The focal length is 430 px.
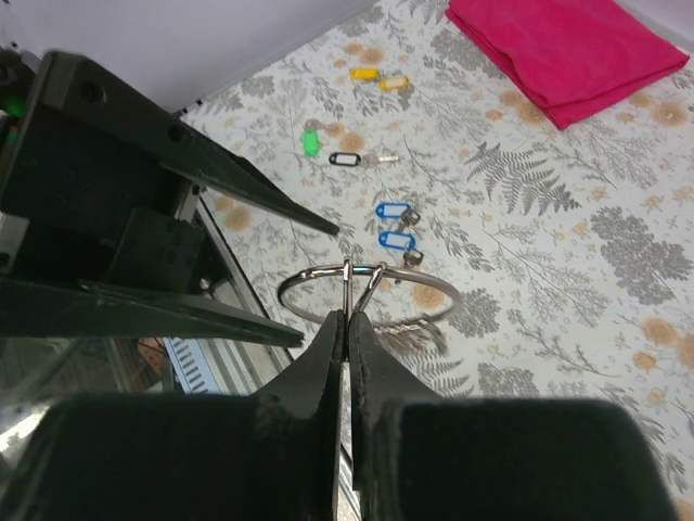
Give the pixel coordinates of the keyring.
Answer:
[316, 270]

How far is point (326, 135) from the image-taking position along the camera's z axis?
2.124 feet

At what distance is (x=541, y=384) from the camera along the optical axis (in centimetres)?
45.3

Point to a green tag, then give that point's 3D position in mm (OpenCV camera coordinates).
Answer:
[311, 142], at (-59, -186, 644)

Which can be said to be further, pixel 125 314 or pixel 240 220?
pixel 240 220

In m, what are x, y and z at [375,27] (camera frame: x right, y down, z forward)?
(0.043, -0.411, 0.730)

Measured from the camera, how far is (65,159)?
158mm

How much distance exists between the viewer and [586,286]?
488 mm

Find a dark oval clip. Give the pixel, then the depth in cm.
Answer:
(345, 160), 61.8 cm

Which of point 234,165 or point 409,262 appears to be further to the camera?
point 409,262

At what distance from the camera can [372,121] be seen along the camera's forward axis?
644mm

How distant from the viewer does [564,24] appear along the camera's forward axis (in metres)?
0.633

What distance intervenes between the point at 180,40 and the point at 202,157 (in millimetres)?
654

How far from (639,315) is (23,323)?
54.0 centimetres

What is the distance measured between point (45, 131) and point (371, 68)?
2.020ft

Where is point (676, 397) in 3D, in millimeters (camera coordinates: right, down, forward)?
(331, 135, 427)

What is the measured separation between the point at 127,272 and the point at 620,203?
0.554 meters

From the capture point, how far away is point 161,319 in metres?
0.175

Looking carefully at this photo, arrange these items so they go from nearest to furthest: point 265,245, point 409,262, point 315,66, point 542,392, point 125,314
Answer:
point 125,314
point 542,392
point 409,262
point 265,245
point 315,66

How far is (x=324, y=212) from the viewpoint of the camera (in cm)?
59.1
